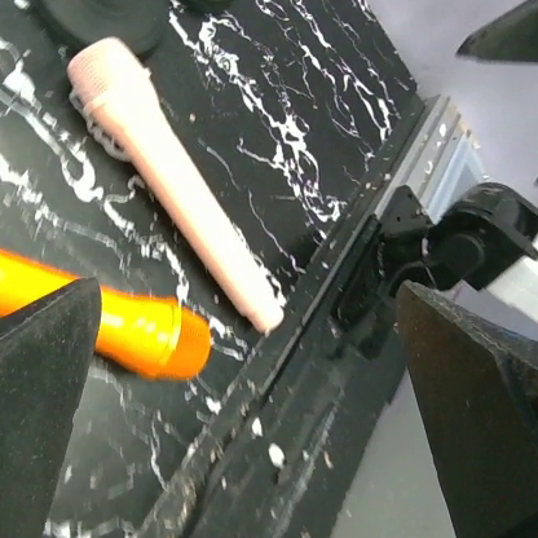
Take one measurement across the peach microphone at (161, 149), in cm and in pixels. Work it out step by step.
Actual size ≈ 22.1 cm
Opposite edges: (84, 50), (277, 300)
Size in pixels = sqrt((277 - 84)^2 + (300 - 50)^2) = 316 px
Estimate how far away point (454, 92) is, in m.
0.672
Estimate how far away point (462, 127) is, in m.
0.693
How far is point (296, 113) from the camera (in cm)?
48.7
